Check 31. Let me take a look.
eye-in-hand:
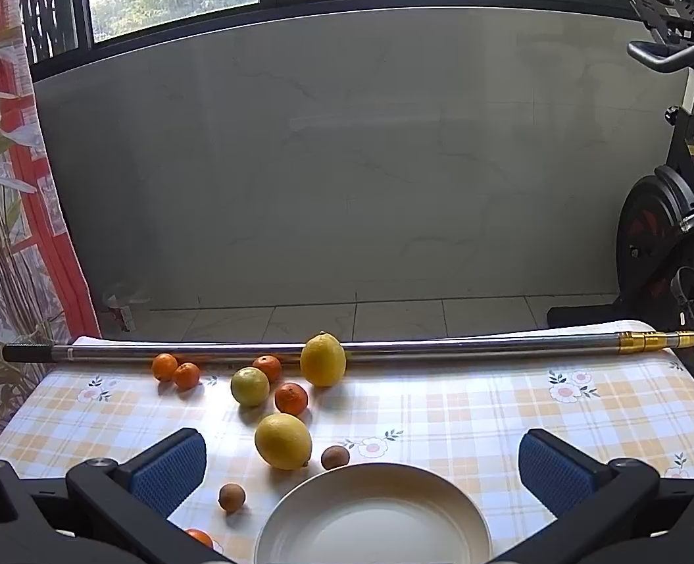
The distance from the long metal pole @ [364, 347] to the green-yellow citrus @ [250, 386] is 0.5 feet.
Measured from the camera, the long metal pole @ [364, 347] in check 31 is 2.1 feet away.
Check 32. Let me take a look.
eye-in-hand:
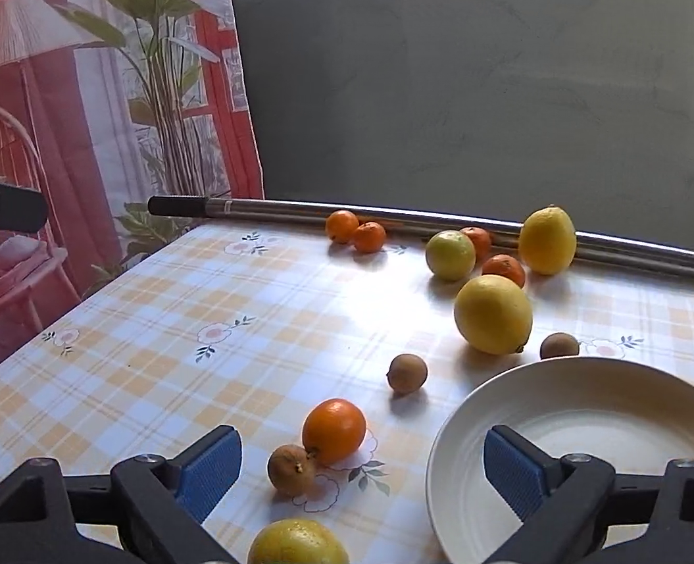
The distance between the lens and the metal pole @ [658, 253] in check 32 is 1.4 feet.
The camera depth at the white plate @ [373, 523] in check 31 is 1.3 feet.
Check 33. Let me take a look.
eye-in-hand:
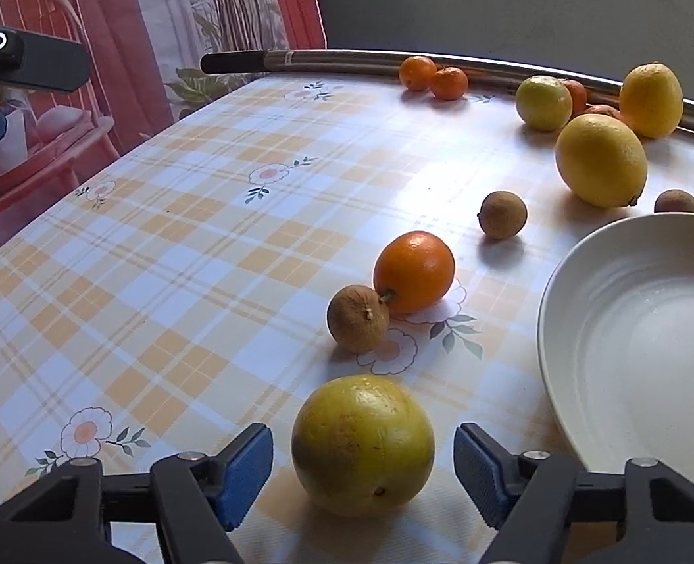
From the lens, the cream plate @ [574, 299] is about 0.6 feet away.
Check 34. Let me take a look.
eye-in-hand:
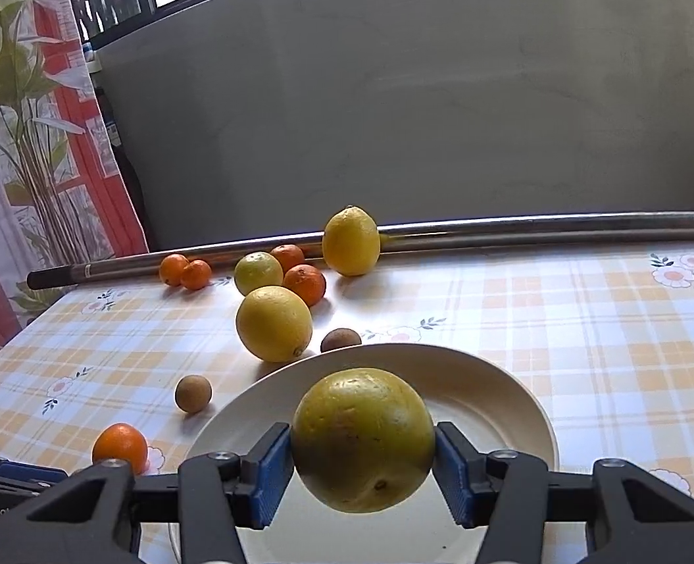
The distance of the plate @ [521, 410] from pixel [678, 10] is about 4.6 feet.
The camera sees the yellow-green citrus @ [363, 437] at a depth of 0.4 feet.
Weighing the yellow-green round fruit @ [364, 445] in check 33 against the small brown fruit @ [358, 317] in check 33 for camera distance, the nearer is the yellow-green round fruit.
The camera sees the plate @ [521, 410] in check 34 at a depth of 0.8 feet.
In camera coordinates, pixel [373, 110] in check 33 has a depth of 1.4 feet.
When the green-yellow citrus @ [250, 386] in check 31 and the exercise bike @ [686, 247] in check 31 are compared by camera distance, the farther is the exercise bike.
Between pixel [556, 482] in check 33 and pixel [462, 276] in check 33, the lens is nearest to pixel [556, 482] in check 33.
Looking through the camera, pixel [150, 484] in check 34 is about 0.3 feet away.
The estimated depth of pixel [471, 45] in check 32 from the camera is 4.3 feet.
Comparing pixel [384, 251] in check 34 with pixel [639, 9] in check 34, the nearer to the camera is pixel [384, 251] in check 34.
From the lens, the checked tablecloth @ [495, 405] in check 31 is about 1.8 feet away.
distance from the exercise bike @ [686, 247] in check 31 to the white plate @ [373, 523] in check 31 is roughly 3.5 feet
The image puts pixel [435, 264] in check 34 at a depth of 1.5 feet.
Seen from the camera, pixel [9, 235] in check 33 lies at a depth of 2.2 feet.
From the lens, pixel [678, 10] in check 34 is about 3.2 feet away.
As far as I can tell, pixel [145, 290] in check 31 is 5.9 feet from the camera.
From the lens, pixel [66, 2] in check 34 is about 2.8 feet away.
